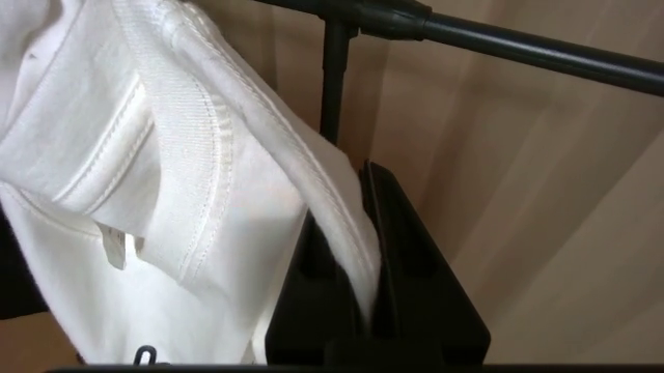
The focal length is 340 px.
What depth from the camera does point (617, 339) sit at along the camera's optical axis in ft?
2.339

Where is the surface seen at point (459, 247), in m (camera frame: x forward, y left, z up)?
(0.767, -0.295, -0.137)

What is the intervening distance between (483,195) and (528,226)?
10.6 centimetres

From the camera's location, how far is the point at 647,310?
0.644 meters

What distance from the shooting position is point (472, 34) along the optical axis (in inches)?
9.95

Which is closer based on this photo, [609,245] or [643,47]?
[643,47]

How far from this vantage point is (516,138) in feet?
1.852

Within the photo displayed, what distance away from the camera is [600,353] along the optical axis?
2.478ft

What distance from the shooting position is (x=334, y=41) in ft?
1.004

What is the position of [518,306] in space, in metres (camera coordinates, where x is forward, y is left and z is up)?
(0.788, -0.445, -0.282)

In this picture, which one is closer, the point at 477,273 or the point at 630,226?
the point at 630,226

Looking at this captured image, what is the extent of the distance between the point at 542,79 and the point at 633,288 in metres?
0.463

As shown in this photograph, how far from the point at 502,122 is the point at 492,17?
0.170 metres

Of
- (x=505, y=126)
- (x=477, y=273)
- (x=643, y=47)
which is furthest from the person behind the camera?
(x=477, y=273)

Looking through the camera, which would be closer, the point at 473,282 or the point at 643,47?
the point at 643,47

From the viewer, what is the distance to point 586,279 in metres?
0.665

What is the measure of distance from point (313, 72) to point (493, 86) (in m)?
0.294

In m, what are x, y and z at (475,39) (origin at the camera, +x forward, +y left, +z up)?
(0.254, -0.111, 0.112)

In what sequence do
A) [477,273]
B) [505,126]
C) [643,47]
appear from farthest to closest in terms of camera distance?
[477,273]
[505,126]
[643,47]

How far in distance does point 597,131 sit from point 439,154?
0.799 ft

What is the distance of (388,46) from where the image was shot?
1.750 feet

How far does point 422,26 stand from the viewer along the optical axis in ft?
0.871

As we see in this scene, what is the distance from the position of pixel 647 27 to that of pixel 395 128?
357 millimetres
